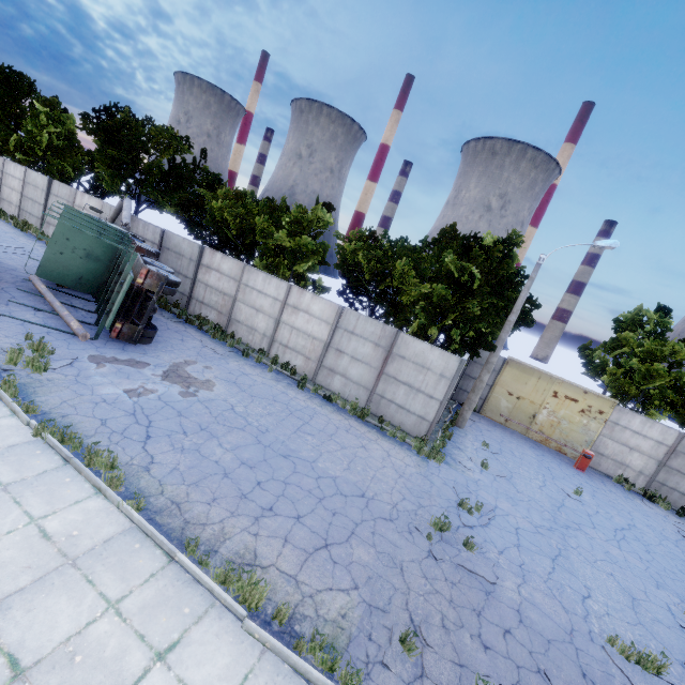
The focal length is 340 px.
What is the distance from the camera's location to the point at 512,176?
7844cm

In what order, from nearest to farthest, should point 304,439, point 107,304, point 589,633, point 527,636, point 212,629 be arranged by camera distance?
point 212,629 < point 527,636 < point 589,633 < point 304,439 < point 107,304

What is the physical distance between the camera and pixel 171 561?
5.62 metres

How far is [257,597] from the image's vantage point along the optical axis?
5242 millimetres

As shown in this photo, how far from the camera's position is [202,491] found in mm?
7246

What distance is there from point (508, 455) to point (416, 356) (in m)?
7.12

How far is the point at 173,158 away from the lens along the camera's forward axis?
72.5ft

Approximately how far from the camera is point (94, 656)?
418cm

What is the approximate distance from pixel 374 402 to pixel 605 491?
12.0m

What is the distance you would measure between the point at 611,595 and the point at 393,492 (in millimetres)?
6124

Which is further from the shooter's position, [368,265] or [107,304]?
[368,265]

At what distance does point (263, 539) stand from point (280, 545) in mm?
351

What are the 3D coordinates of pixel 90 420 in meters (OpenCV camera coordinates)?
(-5.92, 1.82, 8.05)

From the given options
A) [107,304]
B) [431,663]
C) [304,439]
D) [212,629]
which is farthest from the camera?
[107,304]

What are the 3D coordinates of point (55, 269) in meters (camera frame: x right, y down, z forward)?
(-12.27, -3.13, 14.62)

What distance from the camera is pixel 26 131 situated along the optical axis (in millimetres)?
24859

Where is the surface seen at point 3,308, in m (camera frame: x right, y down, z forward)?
(-11.46, -1.14, 11.59)

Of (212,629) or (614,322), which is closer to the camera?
(212,629)

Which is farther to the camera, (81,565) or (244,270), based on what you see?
(244,270)

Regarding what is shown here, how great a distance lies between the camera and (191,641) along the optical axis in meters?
4.68

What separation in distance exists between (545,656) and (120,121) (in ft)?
102

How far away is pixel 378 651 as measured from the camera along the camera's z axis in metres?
5.47

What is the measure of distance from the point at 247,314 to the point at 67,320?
702 cm
